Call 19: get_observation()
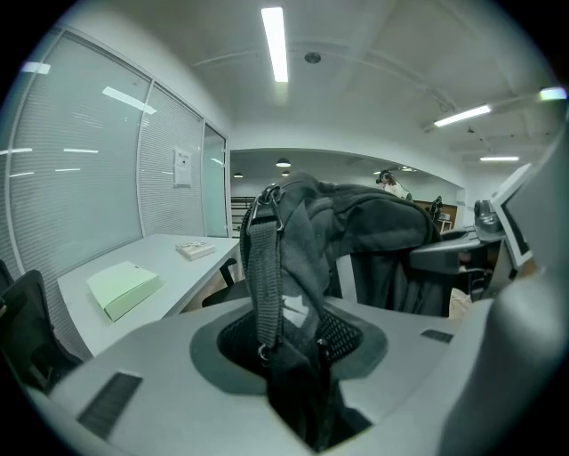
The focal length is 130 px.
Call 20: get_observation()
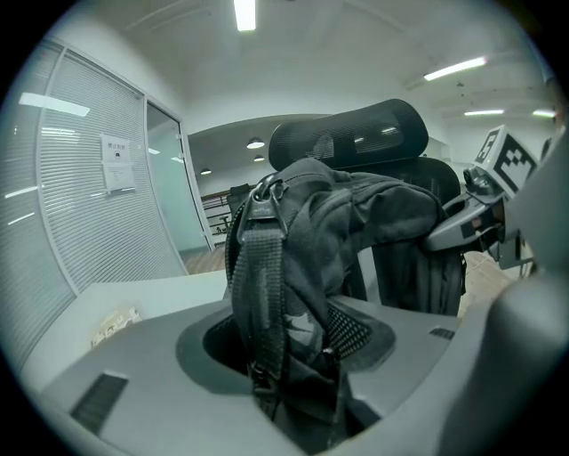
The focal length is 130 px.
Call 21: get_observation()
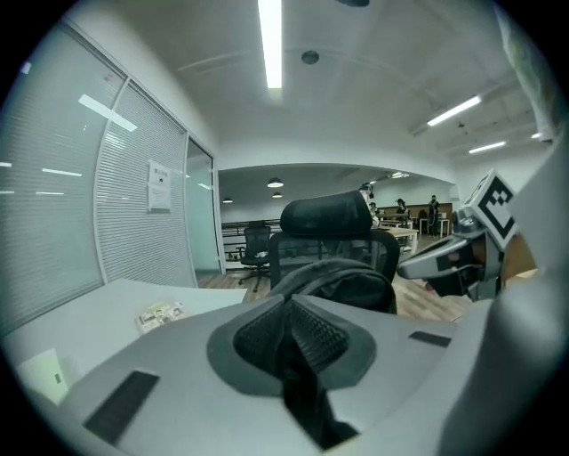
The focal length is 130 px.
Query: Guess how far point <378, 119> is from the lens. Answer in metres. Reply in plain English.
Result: It's about 2.33 m away.
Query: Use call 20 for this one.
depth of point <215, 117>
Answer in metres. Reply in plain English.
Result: The depth is 1.68 m.
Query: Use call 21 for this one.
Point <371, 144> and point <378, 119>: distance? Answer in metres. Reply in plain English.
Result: It's about 0.78 m.
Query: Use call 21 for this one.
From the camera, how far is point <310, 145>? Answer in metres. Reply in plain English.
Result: 2.42 m.
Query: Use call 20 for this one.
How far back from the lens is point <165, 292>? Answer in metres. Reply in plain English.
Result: Close to 0.29 m.
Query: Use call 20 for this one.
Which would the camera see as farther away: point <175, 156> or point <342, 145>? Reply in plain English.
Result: I think point <175, 156>.
